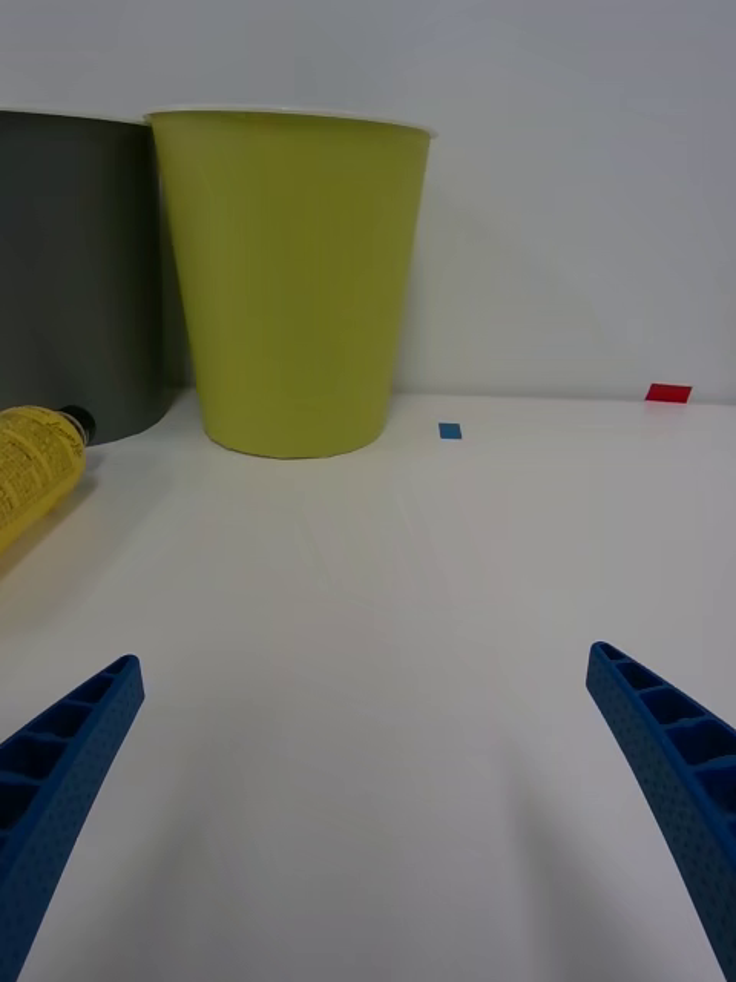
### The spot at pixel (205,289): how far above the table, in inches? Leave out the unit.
4.9

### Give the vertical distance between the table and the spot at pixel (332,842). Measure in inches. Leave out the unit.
0.0

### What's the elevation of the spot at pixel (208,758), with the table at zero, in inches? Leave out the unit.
0.0

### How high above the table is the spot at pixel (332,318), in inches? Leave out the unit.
4.3

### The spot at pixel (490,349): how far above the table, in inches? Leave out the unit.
1.9

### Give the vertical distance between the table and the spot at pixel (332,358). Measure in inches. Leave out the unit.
3.1

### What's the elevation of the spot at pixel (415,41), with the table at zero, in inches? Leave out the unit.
11.7

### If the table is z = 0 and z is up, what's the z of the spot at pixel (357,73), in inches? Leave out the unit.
10.8

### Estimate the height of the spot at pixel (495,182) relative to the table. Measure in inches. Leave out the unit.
7.8

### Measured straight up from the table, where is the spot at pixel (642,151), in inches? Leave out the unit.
8.9

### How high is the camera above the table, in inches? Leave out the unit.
7.5

